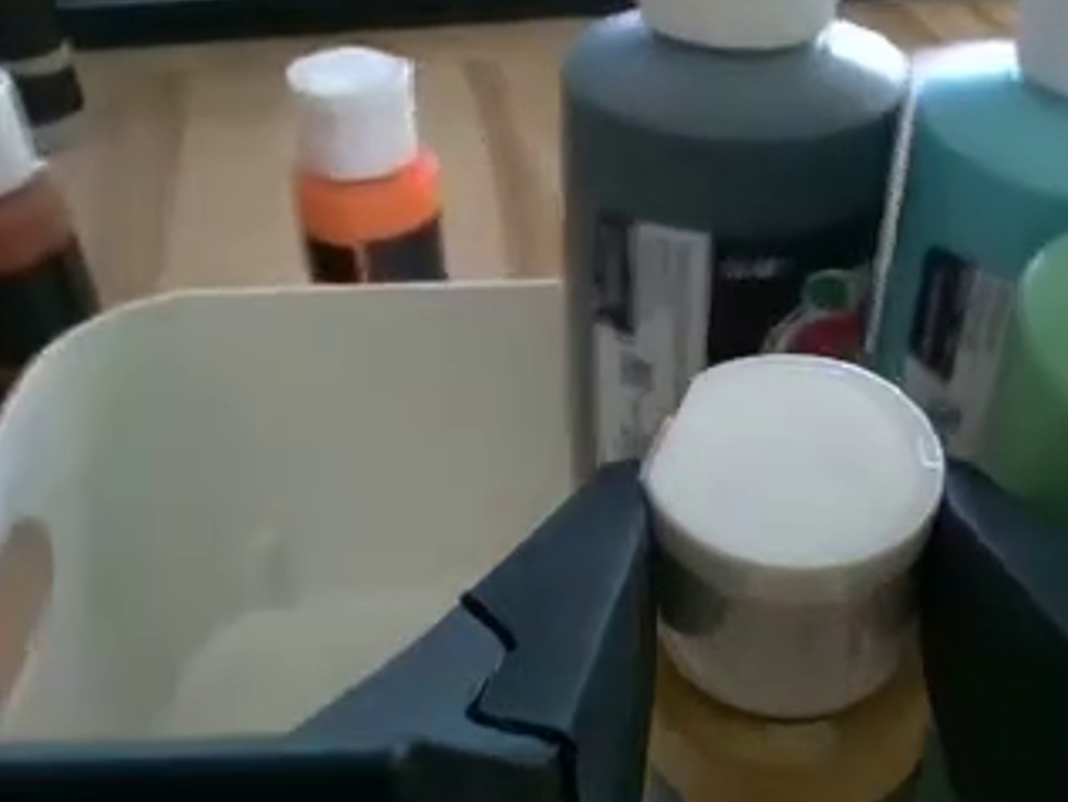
Operator: If the robot shifts sideways to the camera's right, does it go away from or toward the white cap at pixel (793, 476)?
[A] away from
[B] toward
Robot: [B]
Operator: Suppose the lens faces north horizontally: is the white cap at pixel (793, 476) more to the west or east of the image centre?
[A] east
[B] west
Robot: [A]
